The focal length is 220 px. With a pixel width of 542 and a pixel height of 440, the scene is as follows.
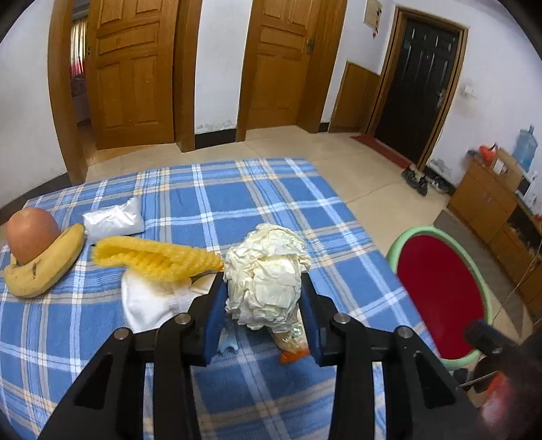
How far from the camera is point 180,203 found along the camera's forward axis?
241mm

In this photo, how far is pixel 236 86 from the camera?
4.363 ft

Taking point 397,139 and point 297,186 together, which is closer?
point 297,186

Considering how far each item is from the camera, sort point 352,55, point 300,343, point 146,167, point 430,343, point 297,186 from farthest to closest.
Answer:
point 352,55 → point 146,167 → point 297,186 → point 430,343 → point 300,343

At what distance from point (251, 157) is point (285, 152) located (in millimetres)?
313

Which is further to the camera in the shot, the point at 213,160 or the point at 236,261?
the point at 213,160

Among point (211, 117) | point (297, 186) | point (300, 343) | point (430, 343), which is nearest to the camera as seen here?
point (300, 343)

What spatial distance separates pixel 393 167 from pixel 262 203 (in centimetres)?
215.2

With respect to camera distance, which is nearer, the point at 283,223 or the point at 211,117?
the point at 283,223

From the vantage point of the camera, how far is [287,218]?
24.6 centimetres

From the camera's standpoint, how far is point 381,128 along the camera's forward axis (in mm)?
2410

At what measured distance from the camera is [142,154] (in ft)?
4.474

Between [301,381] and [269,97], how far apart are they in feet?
6.895

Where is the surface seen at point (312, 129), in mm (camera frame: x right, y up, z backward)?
(445, 957, -2103)

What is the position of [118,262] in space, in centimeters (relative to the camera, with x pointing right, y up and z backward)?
(-9.6, -2.7, -10.8)

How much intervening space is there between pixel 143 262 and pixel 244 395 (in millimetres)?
114

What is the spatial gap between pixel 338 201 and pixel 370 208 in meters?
1.138

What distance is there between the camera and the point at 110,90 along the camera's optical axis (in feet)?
3.502

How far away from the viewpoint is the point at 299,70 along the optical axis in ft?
5.731

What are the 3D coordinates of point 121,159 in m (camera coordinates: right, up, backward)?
(-1.137, 0.470, -1.297)

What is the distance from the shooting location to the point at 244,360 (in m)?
0.133

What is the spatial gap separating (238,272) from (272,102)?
6.888 feet

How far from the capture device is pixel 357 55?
1658 millimetres
